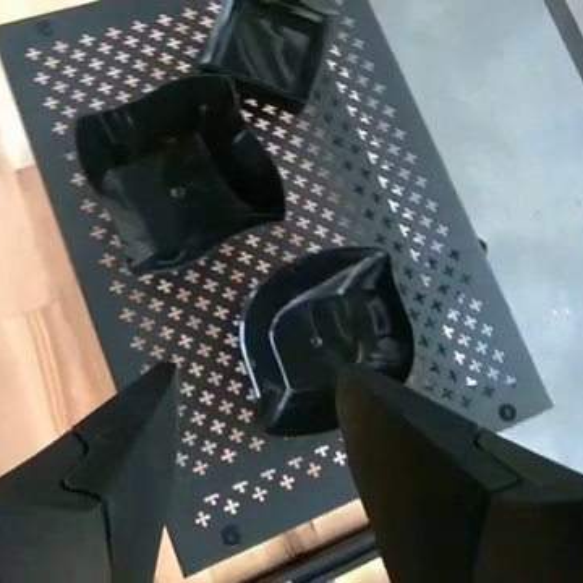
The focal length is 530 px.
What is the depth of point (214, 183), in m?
0.294
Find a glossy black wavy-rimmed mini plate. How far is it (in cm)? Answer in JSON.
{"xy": [178, 167], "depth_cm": 29.3}
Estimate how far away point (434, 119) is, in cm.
146.9
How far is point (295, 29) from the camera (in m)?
0.305
